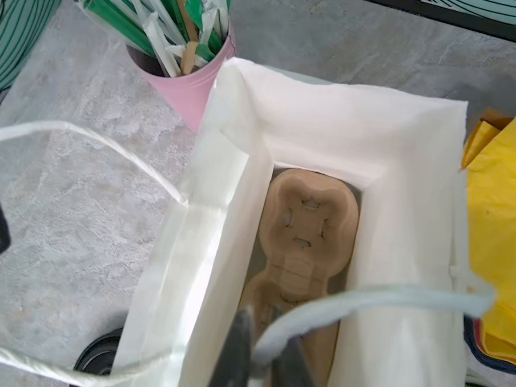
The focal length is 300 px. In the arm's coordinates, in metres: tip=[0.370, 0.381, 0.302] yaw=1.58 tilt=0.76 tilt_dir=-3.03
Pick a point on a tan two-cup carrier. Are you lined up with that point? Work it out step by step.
Tan two-cup carrier: at (310, 224)
Spot straight below the gripper: (277, 275)
Gap right in the picture ≈ 0.038 m
Gap up in the picture ≈ 0.052 m
Picture right, in the arm's axes = (cos(yaw), sin(yaw)) = (cos(1.58), sin(1.58)) = (-0.009, 1.000)
Picture up, in the arm's axes = (-sin(yaw), cos(yaw)) = (-1.000, -0.009)
Move = gap right · picture right + gap up · picture up = 0.038 · (-0.009, 1.000) + 0.052 · (-1.000, -0.009) = (-0.052, 0.038) m
New position = tip + move = (0.370, 0.381) + (-0.052, 0.038) = (0.318, 0.419) m
Distance to move = √((-0.052)² + 0.038²) = 0.064 m
Lined up (within 0.02 m)? 0.064 ≥ 0.02, so no
